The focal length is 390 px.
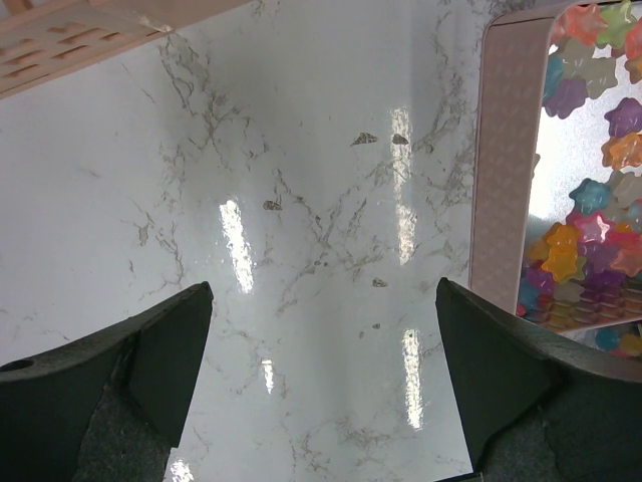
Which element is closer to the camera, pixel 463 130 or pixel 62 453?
pixel 62 453

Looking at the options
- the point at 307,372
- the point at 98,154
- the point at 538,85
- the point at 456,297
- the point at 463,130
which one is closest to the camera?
the point at 456,297

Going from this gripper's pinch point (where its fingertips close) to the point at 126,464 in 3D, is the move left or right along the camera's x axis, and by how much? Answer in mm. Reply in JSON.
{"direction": "left", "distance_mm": 43}

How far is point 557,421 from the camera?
0.235ft

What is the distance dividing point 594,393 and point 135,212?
0.697 feet

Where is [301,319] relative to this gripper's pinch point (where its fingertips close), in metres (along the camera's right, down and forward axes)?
(-0.015, 0.032, 0.107)

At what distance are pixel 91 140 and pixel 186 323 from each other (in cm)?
12.7

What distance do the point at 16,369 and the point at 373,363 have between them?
0.775 ft

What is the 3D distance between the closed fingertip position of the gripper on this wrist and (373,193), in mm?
96

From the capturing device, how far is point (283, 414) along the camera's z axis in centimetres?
28.8

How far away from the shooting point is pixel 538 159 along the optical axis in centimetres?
22.9

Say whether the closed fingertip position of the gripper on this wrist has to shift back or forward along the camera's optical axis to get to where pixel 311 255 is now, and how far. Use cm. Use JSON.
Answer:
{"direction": "forward", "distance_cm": 8.9}

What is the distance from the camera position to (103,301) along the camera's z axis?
0.753 ft

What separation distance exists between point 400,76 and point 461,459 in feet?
1.05

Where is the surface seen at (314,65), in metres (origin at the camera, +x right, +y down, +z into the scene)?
(-0.006, -0.088, 0.195)

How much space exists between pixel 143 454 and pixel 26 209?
0.554ft

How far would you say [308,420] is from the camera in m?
0.29

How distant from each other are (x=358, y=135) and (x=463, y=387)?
0.461ft

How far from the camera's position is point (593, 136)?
0.23m

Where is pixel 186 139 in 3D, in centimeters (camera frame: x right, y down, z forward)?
(-7.2, -5.3, 20.0)

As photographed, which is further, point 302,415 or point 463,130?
point 302,415

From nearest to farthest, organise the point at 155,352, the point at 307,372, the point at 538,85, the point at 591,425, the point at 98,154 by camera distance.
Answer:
the point at 591,425 < the point at 155,352 < the point at 538,85 < the point at 98,154 < the point at 307,372

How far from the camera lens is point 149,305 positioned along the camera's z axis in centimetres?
23.5

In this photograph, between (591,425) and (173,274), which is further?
(173,274)

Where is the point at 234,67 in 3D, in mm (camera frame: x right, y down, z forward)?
(-45, -85, 190)

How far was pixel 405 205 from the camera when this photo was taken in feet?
0.77

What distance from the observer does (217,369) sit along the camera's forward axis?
262 millimetres
